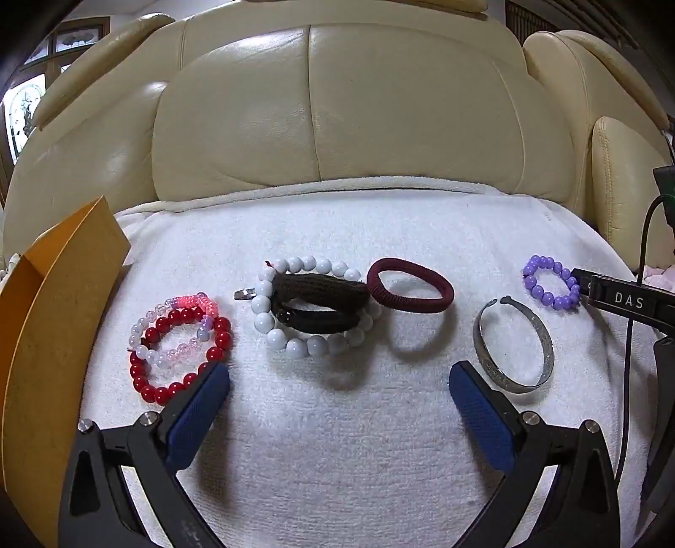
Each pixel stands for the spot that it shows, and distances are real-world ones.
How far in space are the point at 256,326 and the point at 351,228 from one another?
11.4 centimetres

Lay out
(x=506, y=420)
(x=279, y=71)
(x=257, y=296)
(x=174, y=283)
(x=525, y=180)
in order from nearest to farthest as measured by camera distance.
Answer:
1. (x=506, y=420)
2. (x=257, y=296)
3. (x=174, y=283)
4. (x=279, y=71)
5. (x=525, y=180)

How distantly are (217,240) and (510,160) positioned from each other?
0.351 m

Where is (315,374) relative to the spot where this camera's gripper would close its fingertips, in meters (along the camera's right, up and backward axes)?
(-0.009, -0.004, 0.018)

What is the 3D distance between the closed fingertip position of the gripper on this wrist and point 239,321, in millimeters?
56

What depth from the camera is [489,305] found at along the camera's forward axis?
0.451ft

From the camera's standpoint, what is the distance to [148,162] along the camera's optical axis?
0.274 m

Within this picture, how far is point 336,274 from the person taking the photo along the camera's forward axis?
155mm

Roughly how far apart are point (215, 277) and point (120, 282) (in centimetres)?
10.5

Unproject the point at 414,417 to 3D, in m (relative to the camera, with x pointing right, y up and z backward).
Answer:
(0.033, -0.055, -0.097)

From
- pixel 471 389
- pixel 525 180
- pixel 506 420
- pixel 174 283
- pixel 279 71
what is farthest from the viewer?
pixel 525 180

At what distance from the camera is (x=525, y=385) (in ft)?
0.331

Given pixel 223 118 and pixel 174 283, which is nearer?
pixel 174 283

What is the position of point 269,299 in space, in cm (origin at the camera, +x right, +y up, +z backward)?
(-3.2, -0.5, -11.9)

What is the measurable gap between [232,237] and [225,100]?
191mm

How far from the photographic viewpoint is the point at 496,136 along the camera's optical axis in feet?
0.777

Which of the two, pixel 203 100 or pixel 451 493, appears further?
pixel 203 100

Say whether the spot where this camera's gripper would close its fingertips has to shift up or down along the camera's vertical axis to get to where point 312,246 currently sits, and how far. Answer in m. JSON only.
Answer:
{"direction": "up", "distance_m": 0.064}

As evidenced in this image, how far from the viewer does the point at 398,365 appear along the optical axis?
114 millimetres

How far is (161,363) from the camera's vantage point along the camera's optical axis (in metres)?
0.113

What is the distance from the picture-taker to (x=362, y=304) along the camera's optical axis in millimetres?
119

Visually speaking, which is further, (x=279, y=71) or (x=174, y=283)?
(x=279, y=71)

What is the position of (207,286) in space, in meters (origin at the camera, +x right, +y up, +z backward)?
(-0.085, 0.002, -0.156)

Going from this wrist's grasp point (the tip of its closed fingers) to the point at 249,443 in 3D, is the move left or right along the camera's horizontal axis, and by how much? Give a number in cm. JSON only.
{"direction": "left", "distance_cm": 3.6}

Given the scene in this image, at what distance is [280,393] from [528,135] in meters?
0.413

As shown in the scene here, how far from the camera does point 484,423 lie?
0.235 feet

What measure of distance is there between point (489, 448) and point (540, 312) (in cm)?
11.3
